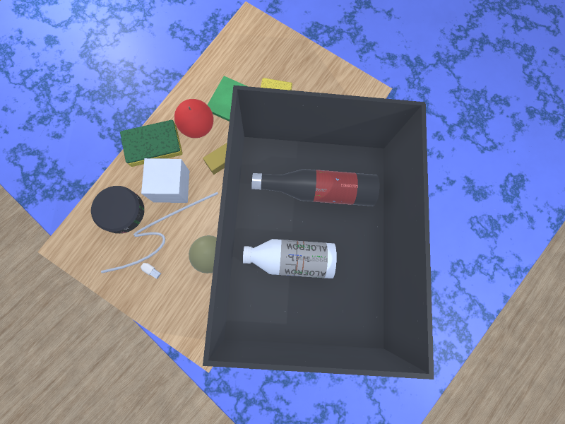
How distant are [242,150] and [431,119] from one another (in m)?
0.405

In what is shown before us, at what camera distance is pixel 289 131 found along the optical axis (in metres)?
0.625

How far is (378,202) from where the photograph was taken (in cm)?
64.8

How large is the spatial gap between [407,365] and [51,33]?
926 mm

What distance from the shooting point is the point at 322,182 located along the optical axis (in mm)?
588

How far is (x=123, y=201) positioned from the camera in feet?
1.941

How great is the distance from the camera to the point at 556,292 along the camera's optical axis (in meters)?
1.452

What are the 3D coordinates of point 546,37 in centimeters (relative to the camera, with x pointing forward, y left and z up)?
(75.6, -60.9, 40.2)

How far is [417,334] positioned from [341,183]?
0.890 ft

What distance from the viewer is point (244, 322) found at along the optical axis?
0.588 meters

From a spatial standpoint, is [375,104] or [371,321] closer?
[375,104]

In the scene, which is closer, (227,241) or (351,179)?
(227,241)

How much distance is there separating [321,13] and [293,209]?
459 millimetres

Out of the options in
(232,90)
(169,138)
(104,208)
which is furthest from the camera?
(232,90)

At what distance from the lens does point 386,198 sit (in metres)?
0.635

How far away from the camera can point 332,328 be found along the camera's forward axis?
59.4cm

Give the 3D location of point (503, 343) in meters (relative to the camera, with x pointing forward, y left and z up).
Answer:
(1.395, -0.943, -0.558)

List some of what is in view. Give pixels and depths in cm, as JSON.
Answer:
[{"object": "can", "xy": [117, 210], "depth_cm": 58.8}, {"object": "sponge", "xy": [150, 143], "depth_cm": 62.8}, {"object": "plug", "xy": [150, 270], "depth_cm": 59.1}, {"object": "ball", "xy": [203, 254], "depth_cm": 54.8}]
